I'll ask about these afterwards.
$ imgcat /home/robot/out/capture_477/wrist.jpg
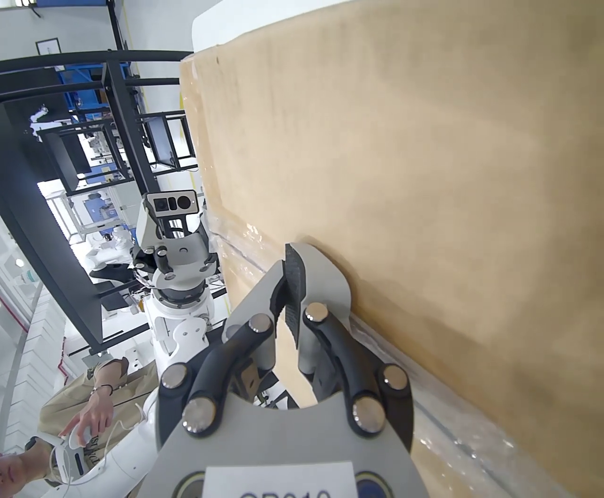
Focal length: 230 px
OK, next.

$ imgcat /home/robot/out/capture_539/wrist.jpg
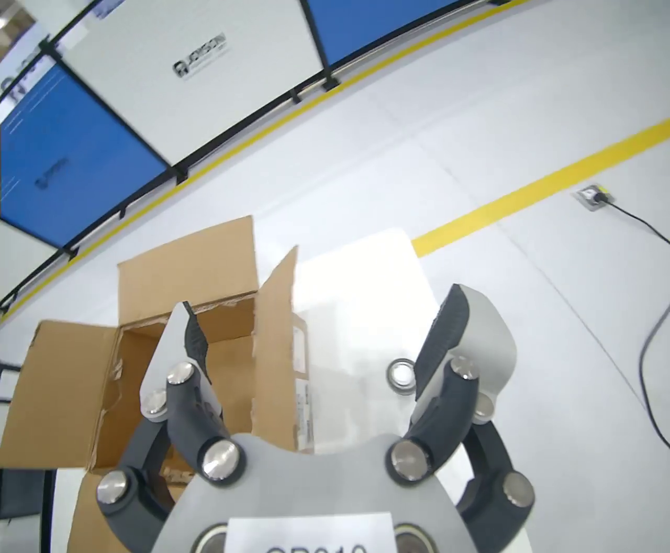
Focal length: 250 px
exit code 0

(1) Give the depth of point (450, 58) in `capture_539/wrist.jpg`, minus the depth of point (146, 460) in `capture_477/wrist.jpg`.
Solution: 121.2 cm
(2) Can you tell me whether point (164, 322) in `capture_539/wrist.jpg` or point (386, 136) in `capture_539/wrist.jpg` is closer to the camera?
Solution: Point (164, 322) in `capture_539/wrist.jpg`
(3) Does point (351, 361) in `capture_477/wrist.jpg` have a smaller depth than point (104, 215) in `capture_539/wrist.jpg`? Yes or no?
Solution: Yes
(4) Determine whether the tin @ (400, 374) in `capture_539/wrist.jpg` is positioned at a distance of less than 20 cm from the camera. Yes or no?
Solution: No
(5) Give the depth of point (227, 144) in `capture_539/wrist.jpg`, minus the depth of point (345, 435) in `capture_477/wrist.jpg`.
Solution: 209.2 cm
